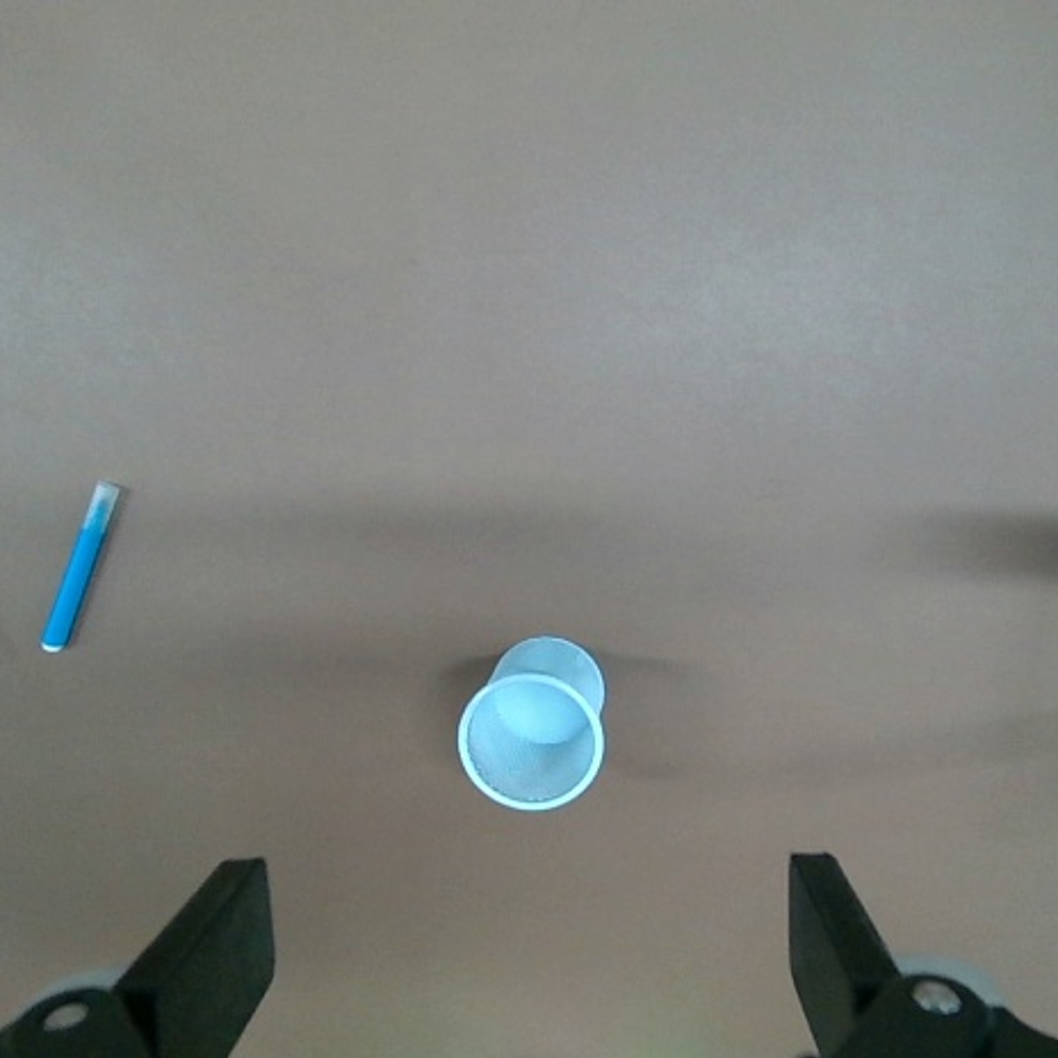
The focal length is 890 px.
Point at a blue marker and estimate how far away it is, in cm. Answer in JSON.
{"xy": [78, 568], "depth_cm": 62.7}
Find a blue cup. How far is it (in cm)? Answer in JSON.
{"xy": [532, 726], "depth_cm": 62.7}
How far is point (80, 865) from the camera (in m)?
0.683
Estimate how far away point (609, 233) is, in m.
0.579
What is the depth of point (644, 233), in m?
0.579
